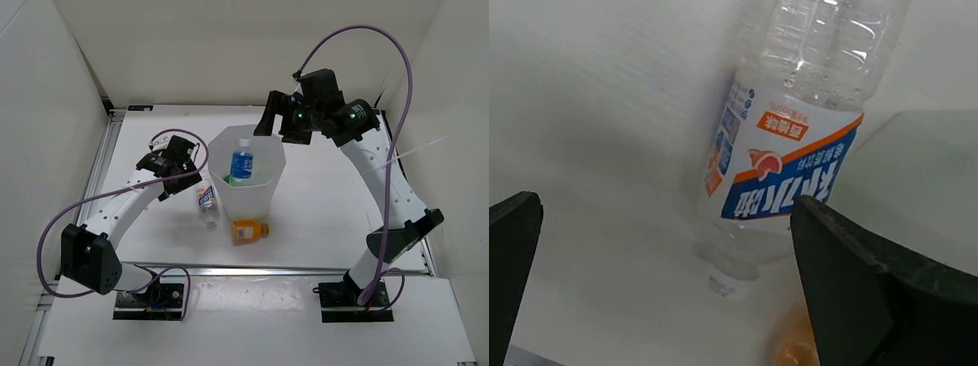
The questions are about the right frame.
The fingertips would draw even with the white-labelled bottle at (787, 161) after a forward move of 5.5 centimeters.
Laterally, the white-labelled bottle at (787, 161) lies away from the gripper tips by 5.7 centimeters right.
